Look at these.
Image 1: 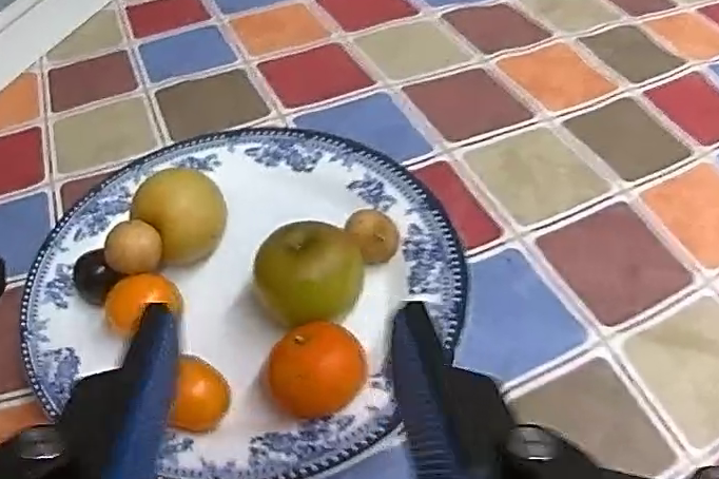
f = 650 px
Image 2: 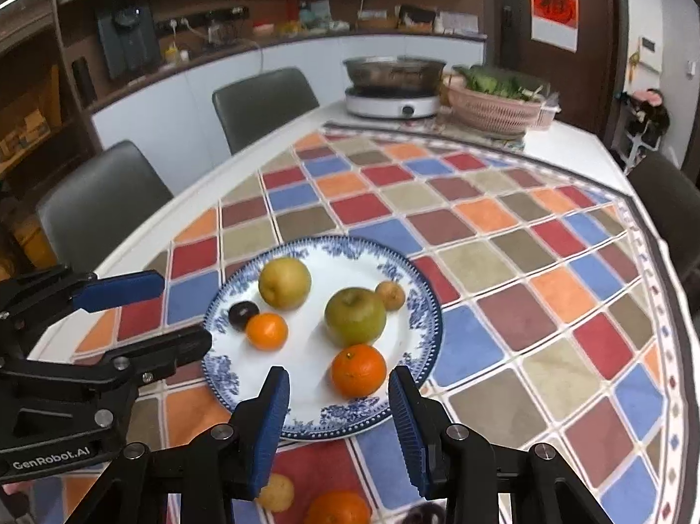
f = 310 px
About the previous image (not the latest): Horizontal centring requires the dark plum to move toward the right.
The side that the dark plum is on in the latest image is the left.
